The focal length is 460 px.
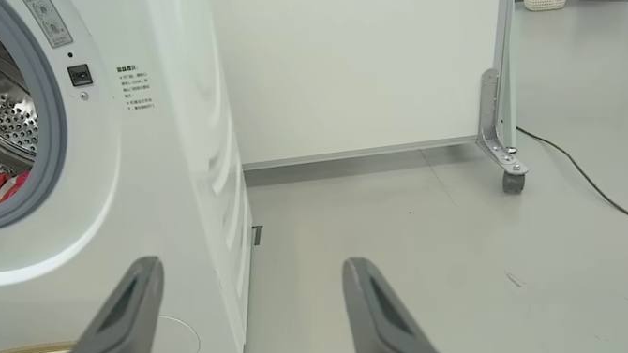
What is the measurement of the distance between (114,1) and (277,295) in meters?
0.53

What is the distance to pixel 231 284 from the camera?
1.954ft

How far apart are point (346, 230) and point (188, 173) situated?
510mm

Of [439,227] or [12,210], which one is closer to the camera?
[12,210]

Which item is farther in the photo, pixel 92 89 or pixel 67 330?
pixel 67 330

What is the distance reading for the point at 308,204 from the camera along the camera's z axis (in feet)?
3.42

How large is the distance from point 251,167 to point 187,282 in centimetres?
58.2

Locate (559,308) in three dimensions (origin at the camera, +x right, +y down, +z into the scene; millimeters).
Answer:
(341, 188, 701)

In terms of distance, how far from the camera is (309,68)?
1.01m

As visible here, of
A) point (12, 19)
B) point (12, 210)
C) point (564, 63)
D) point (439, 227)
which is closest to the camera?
point (12, 19)

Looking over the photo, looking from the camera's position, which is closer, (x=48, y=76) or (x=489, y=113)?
(x=48, y=76)

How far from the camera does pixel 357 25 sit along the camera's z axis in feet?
3.21

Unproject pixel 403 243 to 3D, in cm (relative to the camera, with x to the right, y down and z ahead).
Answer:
(15.9, 12.4, 88.0)

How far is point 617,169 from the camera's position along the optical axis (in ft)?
3.43

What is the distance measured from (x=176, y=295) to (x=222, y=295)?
0.186 ft

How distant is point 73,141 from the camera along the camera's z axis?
0.46 meters

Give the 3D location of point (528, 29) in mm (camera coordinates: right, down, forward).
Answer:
(876, -607, 2177)

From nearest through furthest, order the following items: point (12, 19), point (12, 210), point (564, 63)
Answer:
point (12, 19), point (12, 210), point (564, 63)

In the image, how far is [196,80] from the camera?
554mm

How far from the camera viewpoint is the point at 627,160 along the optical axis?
1.08 metres

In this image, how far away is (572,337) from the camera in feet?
2.13

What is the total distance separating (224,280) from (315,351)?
0.19 meters

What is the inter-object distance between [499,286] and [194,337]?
47.1 cm
